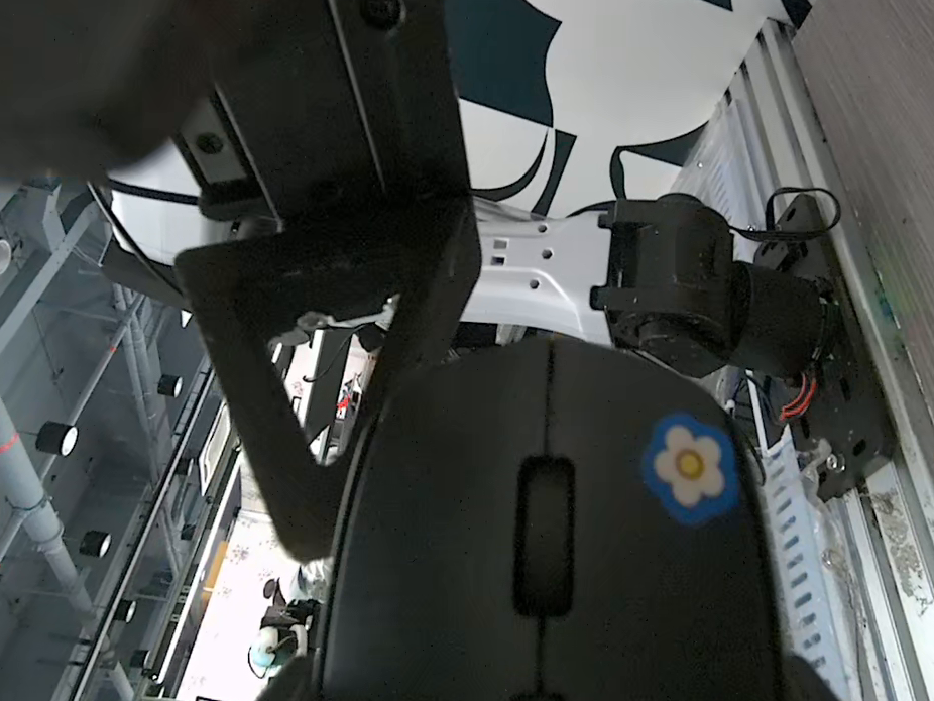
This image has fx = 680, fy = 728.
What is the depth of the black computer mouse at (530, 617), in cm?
8.2
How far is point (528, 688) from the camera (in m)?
0.08
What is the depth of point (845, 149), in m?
0.47
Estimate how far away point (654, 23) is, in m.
0.62
